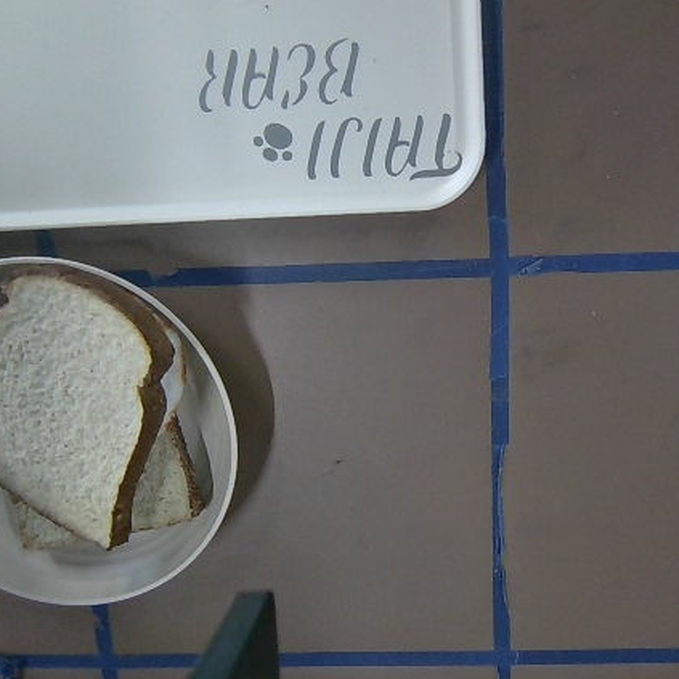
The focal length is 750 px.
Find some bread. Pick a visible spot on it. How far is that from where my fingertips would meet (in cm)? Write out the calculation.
Where the fingertips would meet: at (498, 606), depth ~ 16.0 cm
Bread: at (63, 411), depth ~ 38.2 cm
Forward = object depth - fingertip depth = 38.2 - 16.0 = 22.2 cm
Right of the fingertips ~ -20.7 cm
Down from the fingertips ~ -2.0 cm
Total distance = sqrt(forward**2 + right**2 + down**2) = sqrt(22.2**2 + (-20.7)**2 + (-2.0)**2) = 30.4 cm
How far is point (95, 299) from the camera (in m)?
0.368
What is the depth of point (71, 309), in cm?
37.2
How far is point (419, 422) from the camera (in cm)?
41.8
